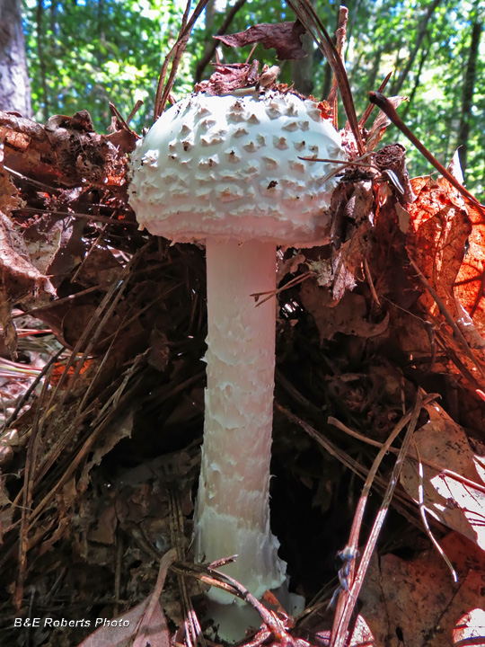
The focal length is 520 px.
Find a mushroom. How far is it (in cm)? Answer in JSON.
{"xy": [241, 234], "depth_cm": 12.0}
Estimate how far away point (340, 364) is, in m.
0.171
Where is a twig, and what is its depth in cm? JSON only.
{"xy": [375, 532], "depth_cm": 12.9}
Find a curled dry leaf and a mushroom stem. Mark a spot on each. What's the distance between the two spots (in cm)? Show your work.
Curled dry leaf: at (437, 236), depth ~ 15.0 cm
Mushroom stem: at (238, 419), depth ~ 14.4 cm
Offset in the image plane ~ 7.7 cm
Depth offset = 15.0 - 14.4 = 0.6 cm
Distance = sqrt(offset in the image plane**2 + depth offset**2) = sqrt(7.7**2 + 0.6**2) = 7.7 cm
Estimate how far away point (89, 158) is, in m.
0.154
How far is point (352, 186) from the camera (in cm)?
12.3
